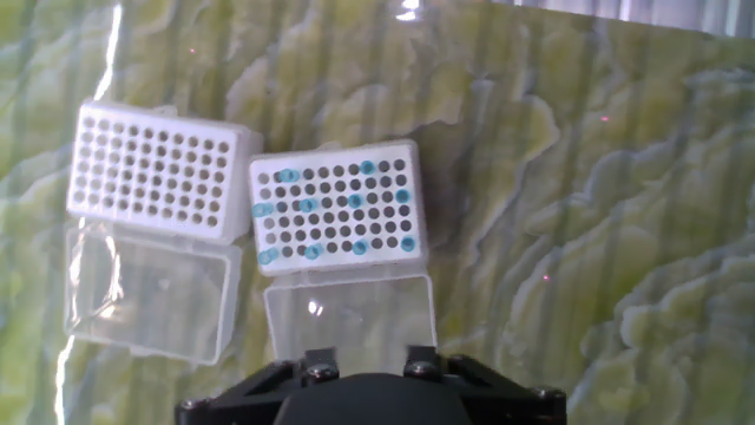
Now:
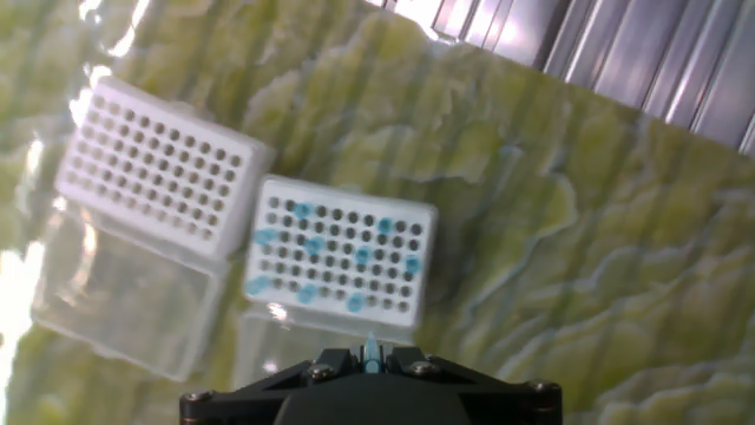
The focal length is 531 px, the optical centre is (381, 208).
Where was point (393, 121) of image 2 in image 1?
[364, 82]
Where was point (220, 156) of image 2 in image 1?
[208, 146]
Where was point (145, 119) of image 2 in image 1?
[134, 128]
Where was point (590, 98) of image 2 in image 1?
[544, 15]
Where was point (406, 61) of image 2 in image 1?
[363, 24]
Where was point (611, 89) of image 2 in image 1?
[563, 2]
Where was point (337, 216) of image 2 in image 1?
[324, 174]
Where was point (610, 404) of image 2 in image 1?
[628, 309]
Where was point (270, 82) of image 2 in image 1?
[242, 73]
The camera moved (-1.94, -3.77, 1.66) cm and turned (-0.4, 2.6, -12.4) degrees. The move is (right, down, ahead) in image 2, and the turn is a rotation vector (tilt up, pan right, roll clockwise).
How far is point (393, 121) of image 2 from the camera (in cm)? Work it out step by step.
Same point in image 1: (364, 82)
Lens distortion: small
Without the rotation = (364, 82) rotated by (0.4, -2.6, 12.4) degrees = (368, 75)
Parallax in y = 75 - 121 = -46 px
Pixels from centre = 75 - 208 = -133 px
Depth = (focal length * move down - pixels from centre * move ahead) / parallax = (531 * (-3.77) - (-133) * 1.66) / (-46) = (-2001.87 - (-220.78)) / (-46) = -1781.09 / (-46) = 38.7 cm
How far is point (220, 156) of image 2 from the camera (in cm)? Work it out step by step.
Same point in image 1: (208, 146)
Lens distortion: small
Without the rotation = (208, 146) rotated by (0.4, -2.6, 12.4) degrees = (199, 102)
Parallax in y = 102 - 156 = -54 px
Pixels from centre = 102 - 208 = -106 px
Depth = (focal length * move down - pixels from centre * move ahead) / parallax = (531 * (-3.77) - (-106) * 1.66) / (-54) = (-2001.87 - (-175.96)) / (-54) = -1825.91 / (-54) = 33.8 cm
